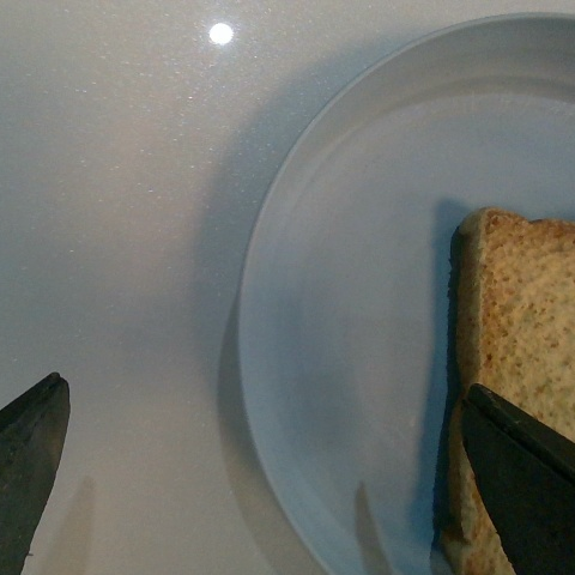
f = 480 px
**Question:** Lateral shift needed to align the end effector with the plate @ (352, 276)? Report lengths in millimetres.
**Answer:** 35 mm to the right

**Question:** Please say if the bread @ (538, 325) is on the left or right of the tool.
**Answer:** right

**Question:** The plate @ (352, 276): how far in front of the fingers, along the direction the hand points? Report lengths in millimetres.
**Answer:** around 61 mm

**Question:** How far is the bread @ (538, 325) from where the picture was taken? Report lengths in millimetres.
**Answer:** around 144 mm

